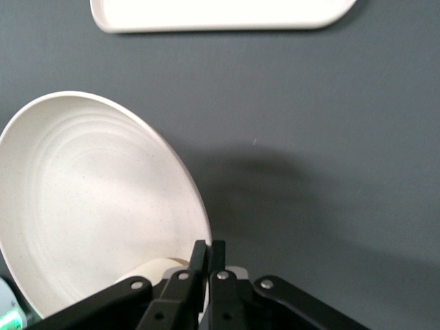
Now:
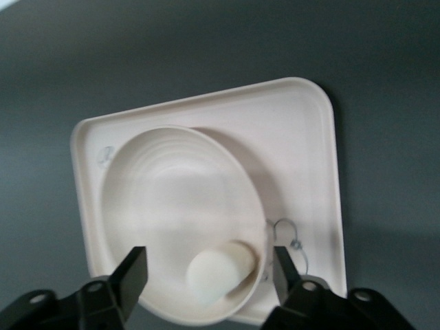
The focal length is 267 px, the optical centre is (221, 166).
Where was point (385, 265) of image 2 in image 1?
out of view
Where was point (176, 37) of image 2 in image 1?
out of view
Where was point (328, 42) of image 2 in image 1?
out of view
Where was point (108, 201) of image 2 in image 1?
out of view
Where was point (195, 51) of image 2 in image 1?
out of view
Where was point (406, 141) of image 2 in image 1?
out of view
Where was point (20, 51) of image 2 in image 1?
out of view
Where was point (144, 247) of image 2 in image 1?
on the gripper
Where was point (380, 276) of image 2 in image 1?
out of view
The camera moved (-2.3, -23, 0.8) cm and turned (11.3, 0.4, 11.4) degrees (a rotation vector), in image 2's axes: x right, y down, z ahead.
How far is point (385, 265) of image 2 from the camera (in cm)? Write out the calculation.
Match in image 1: out of view, so can't triangulate
Depth: about 21.2 cm
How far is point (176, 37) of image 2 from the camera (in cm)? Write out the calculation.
Match in image 1: out of view, so can't triangulate
Depth: about 26.8 cm
